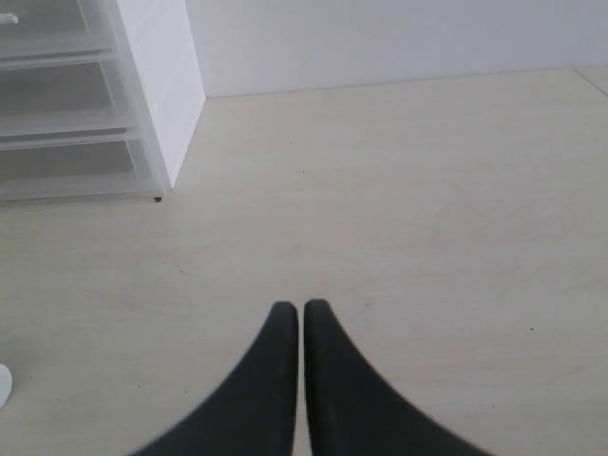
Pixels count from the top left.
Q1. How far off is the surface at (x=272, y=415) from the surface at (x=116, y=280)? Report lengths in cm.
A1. 34.3 cm.

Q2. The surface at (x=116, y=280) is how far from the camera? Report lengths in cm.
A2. 37.9 cm.

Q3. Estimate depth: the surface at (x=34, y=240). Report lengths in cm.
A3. 42.9 cm.

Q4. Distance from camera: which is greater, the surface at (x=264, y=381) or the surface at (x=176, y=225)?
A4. The surface at (x=176, y=225).

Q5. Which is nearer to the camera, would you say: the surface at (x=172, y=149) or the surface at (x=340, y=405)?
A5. The surface at (x=340, y=405).

